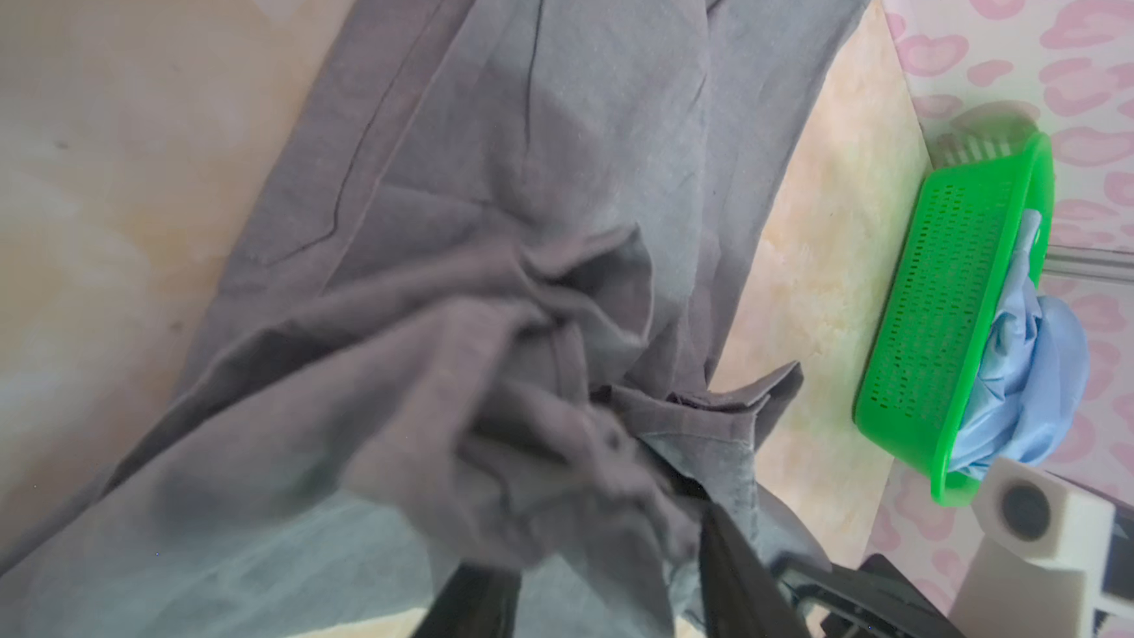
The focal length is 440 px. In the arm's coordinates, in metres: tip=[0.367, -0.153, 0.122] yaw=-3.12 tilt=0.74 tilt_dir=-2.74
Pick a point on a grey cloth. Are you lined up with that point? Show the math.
Grey cloth: pixel (574, 71)
Going straight down, the gripper lands at: (423, 369)
Offset right in the image ≈ 0.047 m
Offset up in the image ≈ 0.106 m
Image right, in the arm's axes = (cos(yaw), sin(yaw)) = (cos(-3.12), sin(-3.12)) = (-1.000, -0.022)
Image up, in the arm's axes = (-sin(yaw), cos(yaw)) = (0.022, -1.000)
Move = offset right · image right + offset up · image up = 0.047 · (-1.000, -0.022) + 0.106 · (0.022, -1.000) = (-0.045, -0.107) m
Target = tip + move = (0.367, -0.153) + (-0.045, -0.107) = (0.322, -0.260) m
Distance to move = √((-0.045)² + (-0.107)²) = 0.116 m
Lined up (within 0.02 m)? 0.116 ≥ 0.02, so no
